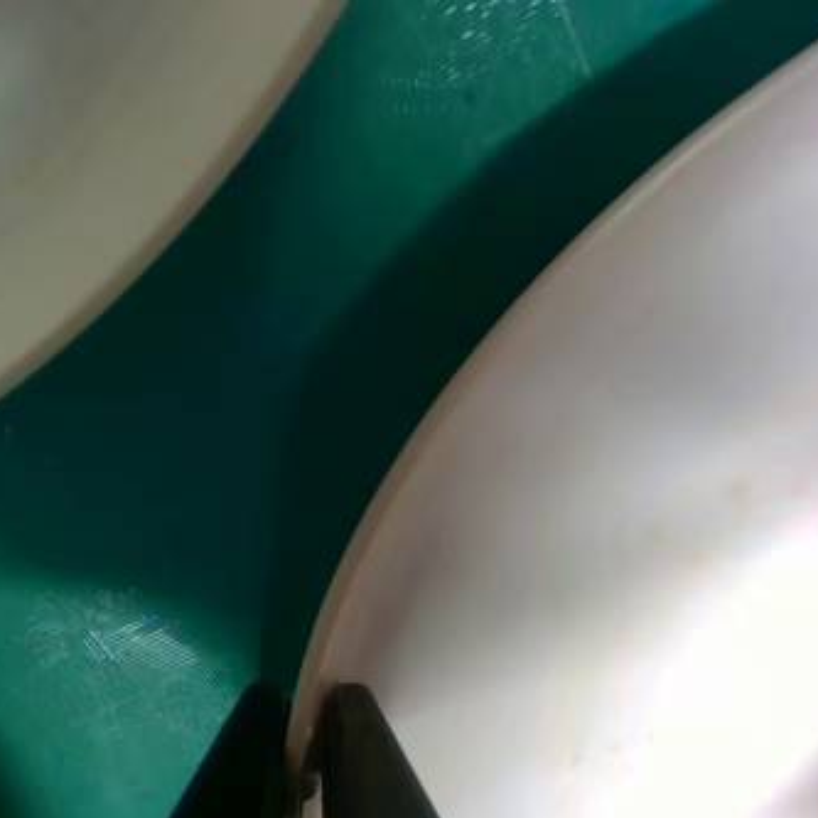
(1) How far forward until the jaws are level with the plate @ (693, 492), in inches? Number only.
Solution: 0.3
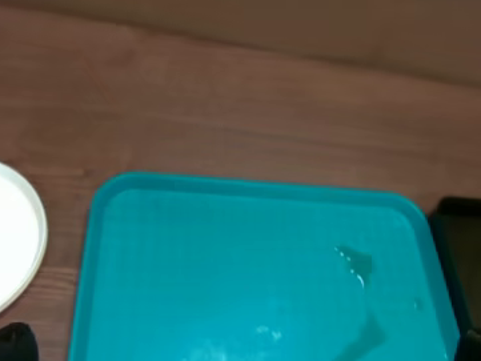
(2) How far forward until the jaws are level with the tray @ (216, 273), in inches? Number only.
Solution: 12.3
